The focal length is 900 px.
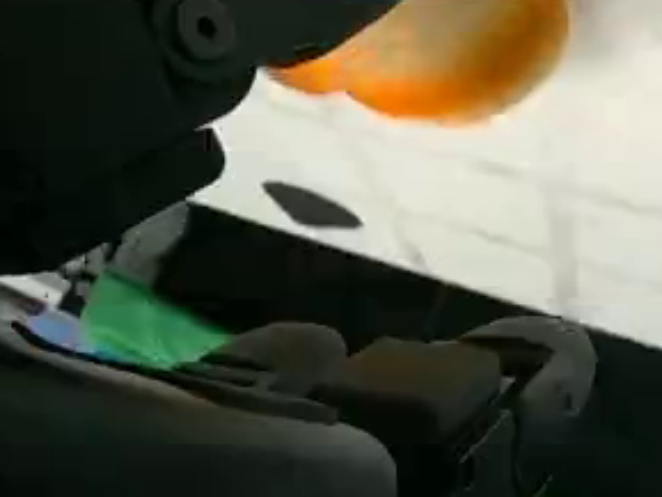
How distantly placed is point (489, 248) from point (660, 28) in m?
0.223

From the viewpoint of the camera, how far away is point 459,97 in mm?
191

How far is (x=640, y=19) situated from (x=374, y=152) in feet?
0.552

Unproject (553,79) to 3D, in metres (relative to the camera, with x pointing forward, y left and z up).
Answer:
(0.241, -0.061, 0.046)

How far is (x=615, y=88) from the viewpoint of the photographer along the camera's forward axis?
0.232 metres

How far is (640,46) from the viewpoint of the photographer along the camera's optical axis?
0.684ft

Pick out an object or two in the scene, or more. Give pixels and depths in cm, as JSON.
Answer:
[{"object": "bread", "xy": [438, 21], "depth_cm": 17.6}]

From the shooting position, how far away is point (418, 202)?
394 mm

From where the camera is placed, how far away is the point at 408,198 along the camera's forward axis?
0.393 m

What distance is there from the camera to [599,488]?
0.737 metres

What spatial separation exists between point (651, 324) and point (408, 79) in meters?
0.283

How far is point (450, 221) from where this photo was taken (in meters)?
0.400

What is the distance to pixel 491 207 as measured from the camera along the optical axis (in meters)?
0.361

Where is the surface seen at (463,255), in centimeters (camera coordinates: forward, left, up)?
(44.6, -6.7, -0.3)
